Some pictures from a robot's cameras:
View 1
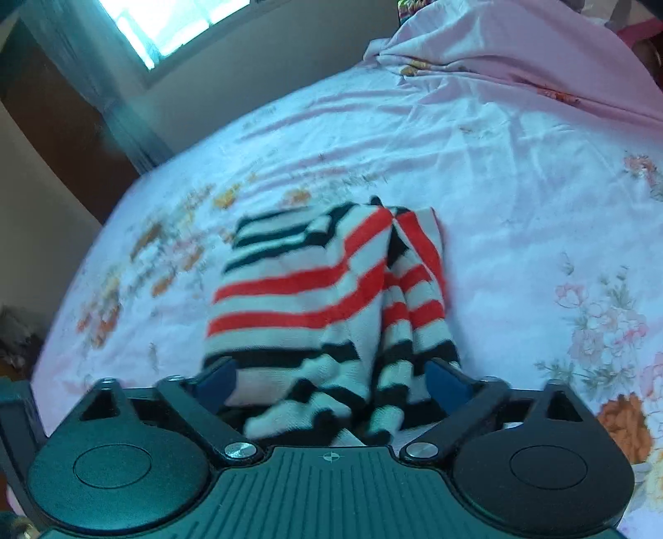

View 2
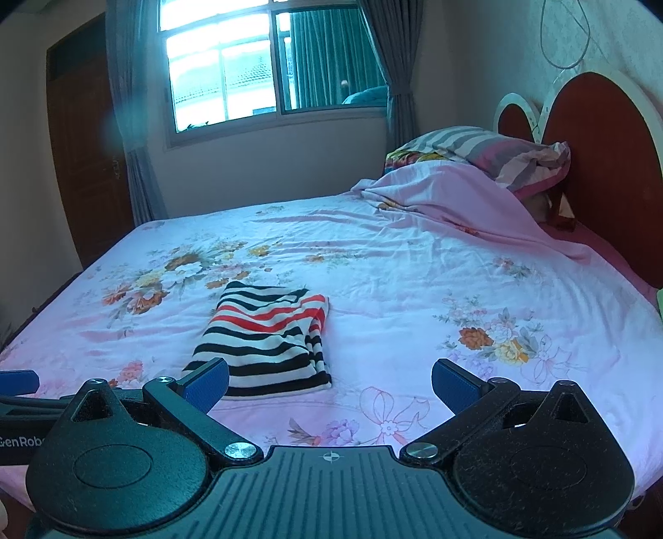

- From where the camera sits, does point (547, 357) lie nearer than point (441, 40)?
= yes
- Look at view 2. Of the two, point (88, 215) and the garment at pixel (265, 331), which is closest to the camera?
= garment at pixel (265, 331)
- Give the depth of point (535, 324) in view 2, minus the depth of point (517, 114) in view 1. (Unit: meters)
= 0.16
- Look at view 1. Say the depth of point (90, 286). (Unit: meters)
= 0.71
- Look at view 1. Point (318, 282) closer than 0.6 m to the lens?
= yes
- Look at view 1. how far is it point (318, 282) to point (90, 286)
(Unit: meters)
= 0.83
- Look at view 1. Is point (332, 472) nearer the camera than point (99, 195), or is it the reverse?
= point (332, 472)
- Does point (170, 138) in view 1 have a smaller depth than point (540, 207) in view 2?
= no
